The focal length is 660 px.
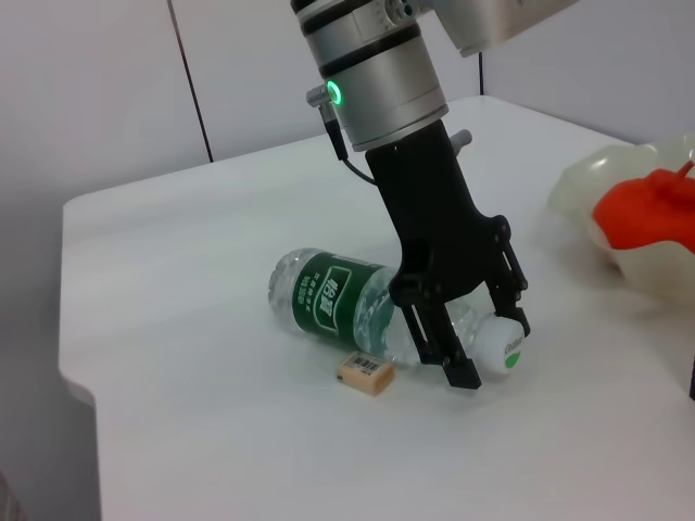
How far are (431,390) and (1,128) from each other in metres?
0.629

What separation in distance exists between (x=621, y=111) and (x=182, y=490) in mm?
597

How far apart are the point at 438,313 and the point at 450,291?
0.013m

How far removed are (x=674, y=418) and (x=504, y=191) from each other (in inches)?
13.40

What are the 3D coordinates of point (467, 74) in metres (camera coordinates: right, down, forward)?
(0.163, -0.273, 0.958)

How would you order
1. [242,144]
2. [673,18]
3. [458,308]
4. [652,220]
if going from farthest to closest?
1. [242,144]
2. [673,18]
3. [652,220]
4. [458,308]

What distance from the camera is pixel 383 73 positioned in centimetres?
32.8

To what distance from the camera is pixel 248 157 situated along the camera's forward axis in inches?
34.42

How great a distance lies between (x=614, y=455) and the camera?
13.65 inches

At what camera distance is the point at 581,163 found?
0.549 m

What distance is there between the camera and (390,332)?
410 millimetres

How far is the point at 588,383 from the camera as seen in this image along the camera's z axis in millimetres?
397

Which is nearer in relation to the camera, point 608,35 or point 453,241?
point 453,241

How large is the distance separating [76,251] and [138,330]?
20.3 cm

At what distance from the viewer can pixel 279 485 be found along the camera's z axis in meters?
0.360

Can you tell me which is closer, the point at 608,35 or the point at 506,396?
the point at 506,396

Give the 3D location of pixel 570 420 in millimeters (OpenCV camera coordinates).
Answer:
(121, 89, 373)

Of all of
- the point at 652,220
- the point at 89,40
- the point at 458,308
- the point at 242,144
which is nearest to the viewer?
the point at 458,308

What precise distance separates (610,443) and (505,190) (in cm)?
35.6

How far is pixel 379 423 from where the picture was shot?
0.391 m

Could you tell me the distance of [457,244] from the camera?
352 millimetres

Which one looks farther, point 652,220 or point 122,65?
point 122,65

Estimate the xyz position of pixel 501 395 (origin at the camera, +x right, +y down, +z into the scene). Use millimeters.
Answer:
(88, 81, 398)
